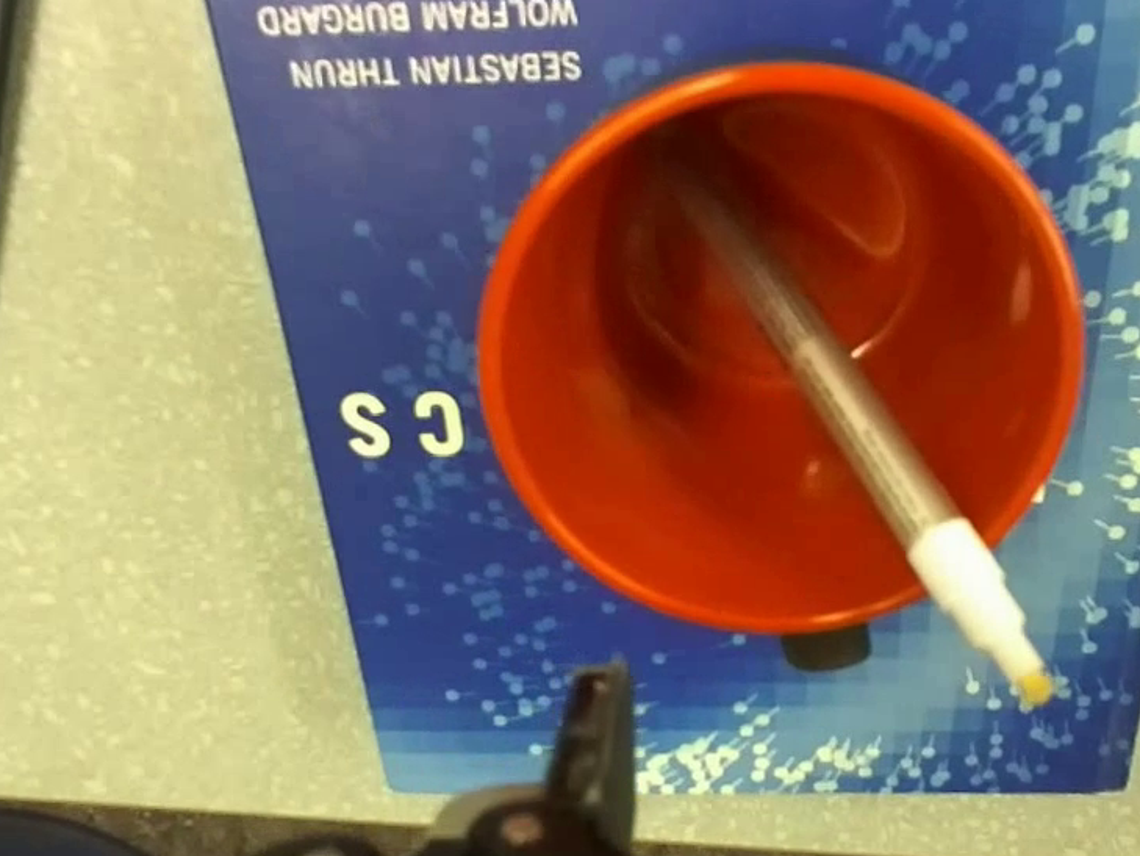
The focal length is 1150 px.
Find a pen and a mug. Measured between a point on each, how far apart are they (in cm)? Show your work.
Pen: at (854, 413), depth ~ 18.7 cm
Mug: at (674, 517), depth ~ 20.9 cm
Offset in the image plane ~ 3.4 cm
Depth offset = 20.9 - 18.7 = 2.2 cm
Straight-line distance = sqrt(offset in the image plane**2 + depth offset**2) = sqrt(3.4**2 + 2.2**2) = 4.0 cm
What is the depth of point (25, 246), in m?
0.289
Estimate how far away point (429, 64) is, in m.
0.230
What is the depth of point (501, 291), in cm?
16.3
